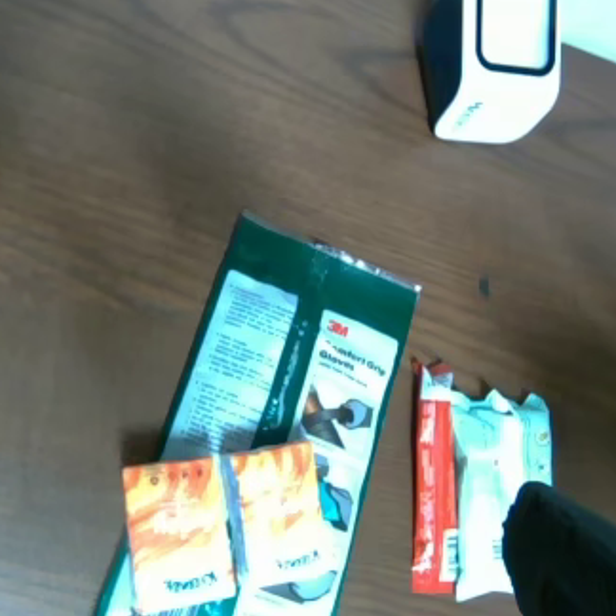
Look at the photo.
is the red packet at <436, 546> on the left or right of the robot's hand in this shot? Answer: right
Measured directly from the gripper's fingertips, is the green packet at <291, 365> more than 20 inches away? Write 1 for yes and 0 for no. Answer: 0
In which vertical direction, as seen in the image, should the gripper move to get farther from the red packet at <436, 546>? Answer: up
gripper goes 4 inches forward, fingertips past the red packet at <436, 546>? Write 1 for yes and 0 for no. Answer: 0
